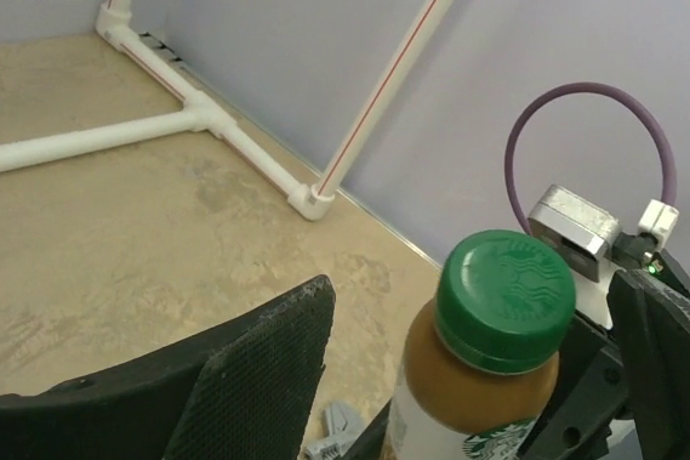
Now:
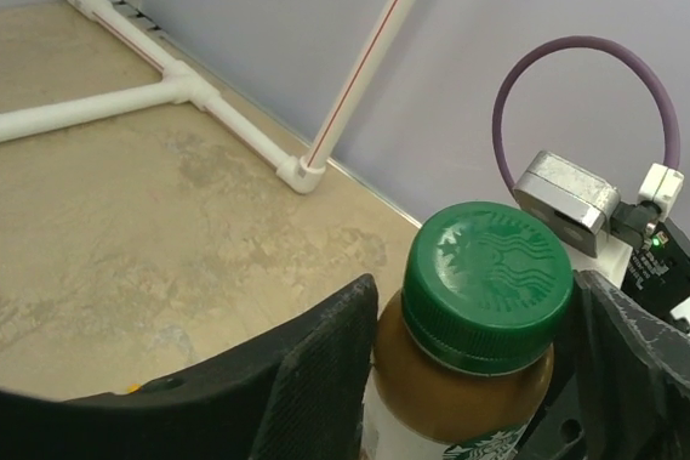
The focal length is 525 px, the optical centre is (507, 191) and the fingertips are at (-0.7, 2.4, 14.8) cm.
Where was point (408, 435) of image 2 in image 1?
[433, 425]
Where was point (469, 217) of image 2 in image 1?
[492, 243]
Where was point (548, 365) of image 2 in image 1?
[553, 373]
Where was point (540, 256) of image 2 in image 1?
[550, 277]
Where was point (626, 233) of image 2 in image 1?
[626, 261]
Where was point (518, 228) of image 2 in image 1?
[532, 253]
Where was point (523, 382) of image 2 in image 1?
[533, 384]
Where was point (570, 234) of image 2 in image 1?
[575, 260]
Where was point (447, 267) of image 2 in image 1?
[473, 283]
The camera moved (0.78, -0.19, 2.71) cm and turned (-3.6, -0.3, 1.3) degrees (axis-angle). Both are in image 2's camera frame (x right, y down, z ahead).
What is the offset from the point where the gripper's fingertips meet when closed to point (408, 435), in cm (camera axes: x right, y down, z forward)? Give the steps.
Match in image 1: (433, 425)
Lens distortion: small
With the camera's turn undone = (433, 425) rotated by (3.6, 0.3, -1.3) degrees = (442, 388)
Disparity in y = 388 - 435 = -47 px
Pixels from centre = 388 - 191 = 197 px
Depth = (focal length · move down - pixels from centre · move ahead) / disparity = (525 · (-0.19) - 197 · 2.71) / (-47) = (-99.75 - 533.87) / (-47) = -633.62 / (-47) = 13.5 cm
Right of the camera = (x - centre x) · depth / focal length = (408 - 507) · 13.5 / 525 = -2.5 cm
Down from the camera = (y - centre y) · depth / focal length = (435 - 191) · 13.5 / 525 = 6.3 cm
Offset = (right, down, depth) - fingertips = (-2.5, 6.3, 13.5) - (-0.7, 2.4, 14.8) = (-1.8, 3.9, -1.3) cm
Between the fingers? maybe
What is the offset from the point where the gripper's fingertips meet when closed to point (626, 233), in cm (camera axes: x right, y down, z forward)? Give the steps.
Match in image 1: (626, 261)
Lens distortion: small
With the camera's turn undone = (626, 261) rotated by (3.6, 0.3, -1.3) degrees = (629, 225)
Disparity in y = 225 - 233 = -8 px, too small to triangulate
Depth by eye ≈ 22.9 cm
Right of the camera = (x - centre x) · depth / focal length = (626 - 507) · 22.9 / 525 = 5.2 cm
Down from the camera = (y - centre y) · depth / focal length = (233 - 191) · 22.9 / 525 = 1.8 cm
Offset = (right, down, depth) - fingertips = (5.2, 1.8, 22.9) - (-0.7, 2.4, 14.8) = (5.9, -0.6, 8.1) cm
Between the fingers? no
